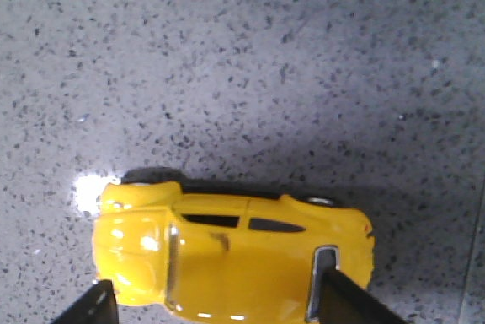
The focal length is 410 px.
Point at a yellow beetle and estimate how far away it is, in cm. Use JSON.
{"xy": [229, 261], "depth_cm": 13.3}
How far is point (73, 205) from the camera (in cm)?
17.8
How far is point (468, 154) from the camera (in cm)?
15.1
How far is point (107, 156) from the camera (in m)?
0.171
